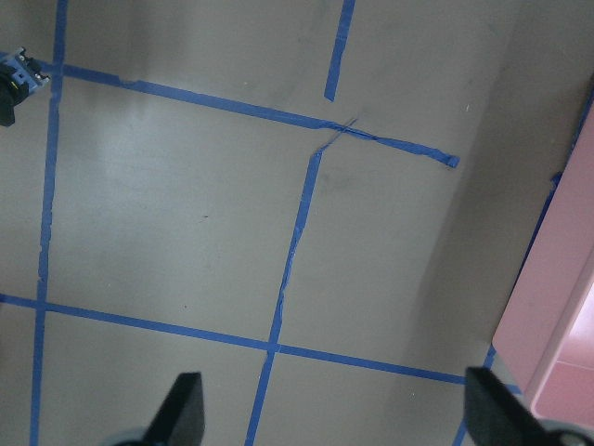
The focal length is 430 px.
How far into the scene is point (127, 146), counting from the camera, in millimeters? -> Depth: 403 mm.
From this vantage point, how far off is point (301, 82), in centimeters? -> About 39.2 cm.
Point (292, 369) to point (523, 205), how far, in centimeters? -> About 29.1 cm apart.
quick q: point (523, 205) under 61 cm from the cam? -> Yes.
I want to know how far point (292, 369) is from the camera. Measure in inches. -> 18.3 in from the camera.
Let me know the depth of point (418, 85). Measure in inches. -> Its depth is about 15.6 in.
